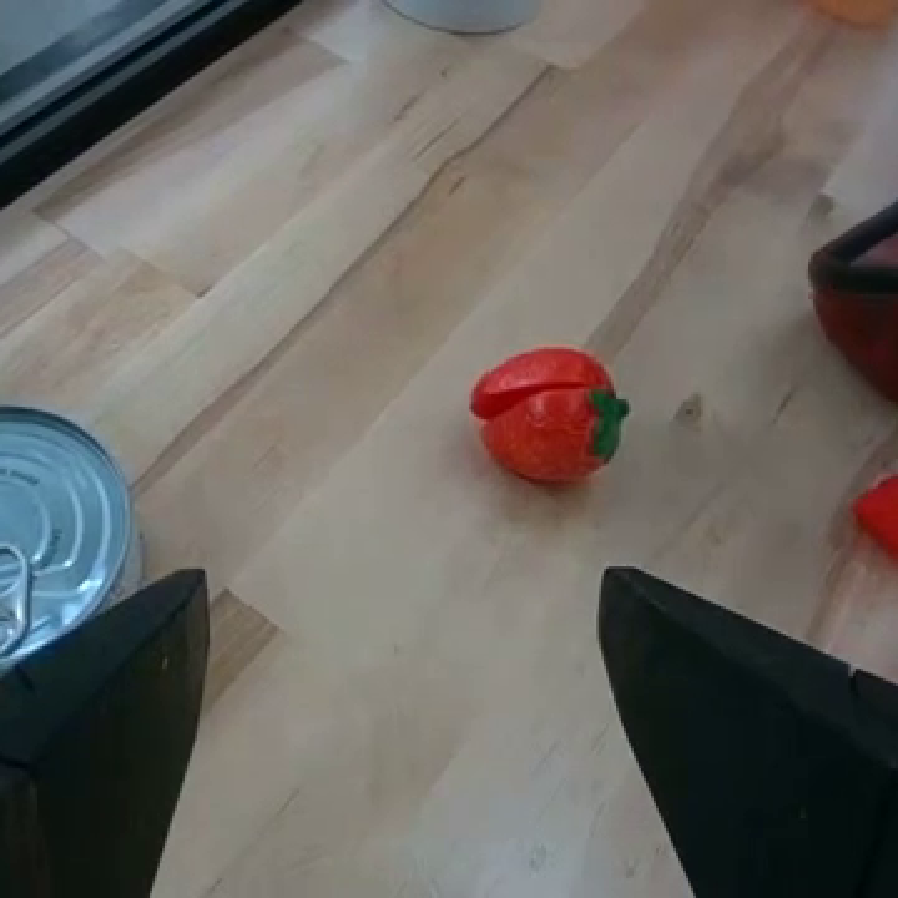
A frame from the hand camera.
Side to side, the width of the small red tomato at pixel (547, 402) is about 4.5 cm.
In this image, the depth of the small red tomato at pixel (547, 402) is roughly 25.9 cm.
